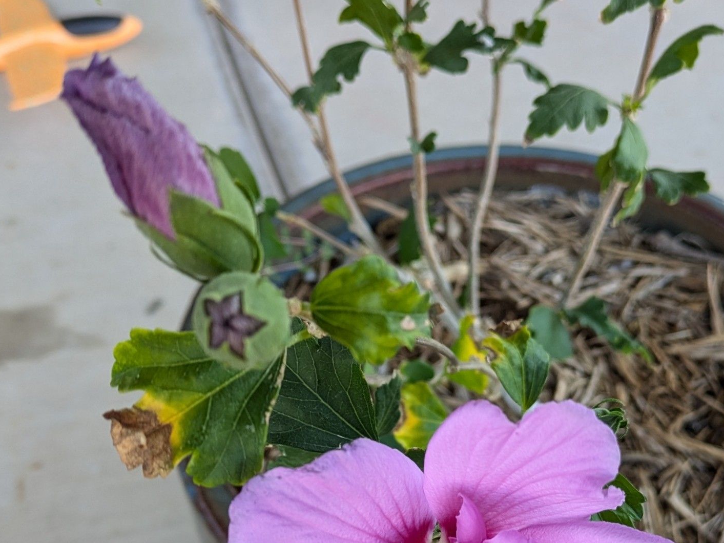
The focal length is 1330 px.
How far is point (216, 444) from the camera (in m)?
0.342
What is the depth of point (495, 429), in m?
0.312
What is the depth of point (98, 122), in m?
0.328
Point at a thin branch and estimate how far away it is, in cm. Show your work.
Position in the image: (616, 187)
Edge pixels: (565, 306), (663, 6)
Span in the image = √((663 - 565)² + (306 - 6)²) = 316 px
Real span ≈ 10.8 cm
Depth = focal length × real span / span in the image = 1330 × 10.8 / 316 = 45.5 cm
